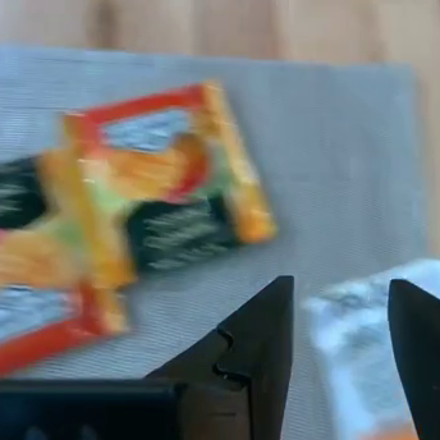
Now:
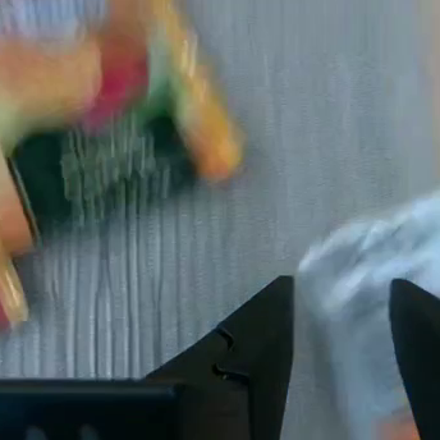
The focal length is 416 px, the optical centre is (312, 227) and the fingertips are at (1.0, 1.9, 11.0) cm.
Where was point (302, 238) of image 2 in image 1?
[314, 288]
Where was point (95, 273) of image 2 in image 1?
[173, 303]
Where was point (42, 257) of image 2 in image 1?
[139, 291]
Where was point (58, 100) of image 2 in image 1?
[153, 187]
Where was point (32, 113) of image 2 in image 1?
[136, 196]
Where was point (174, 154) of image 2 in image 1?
[229, 224]
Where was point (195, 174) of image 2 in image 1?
[242, 238]
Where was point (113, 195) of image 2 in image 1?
[186, 251]
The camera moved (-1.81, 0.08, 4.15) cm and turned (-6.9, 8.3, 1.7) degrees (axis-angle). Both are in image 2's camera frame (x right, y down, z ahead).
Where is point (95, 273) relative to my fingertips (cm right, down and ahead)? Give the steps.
Same point in image 1: (173, 303)
Lens distortion: small, but the point shifts too little to triangulate reliably
Depth: about 10.1 cm
Right of the camera = (x - centre x) * depth / focal length = (95 - 312) * 10.1 / 416 = -5.3 cm
Down from the camera = (y - centre y) * depth / focal length = (273 - 227) * 10.1 / 416 = 1.1 cm
From the fingertips = (right, down, depth) - fingertips = (-5.3, 1.1, 10.1) - (1.0, 1.9, 11.0) = (-6.3, -0.8, -0.9) cm
Between the fingers? no
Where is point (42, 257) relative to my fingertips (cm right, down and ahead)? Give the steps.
Same point in image 1: (139, 291)
Lens distortion: small, but the point shifts too little to triangulate reliably
Depth: about 9.8 cm
Right of the camera = (x - centre x) * depth / focal length = (42 - 312) * 9.8 / 416 = -6.4 cm
Down from the camera = (y - centre y) * depth / focal length = (257 - 227) * 9.8 / 416 = 0.7 cm
From the fingertips = (right, down, depth) - fingertips = (-6.4, 0.7, 9.8) - (1.0, 1.9, 11.0) = (-7.4, -1.2, -1.2) cm
Between the fingers? no
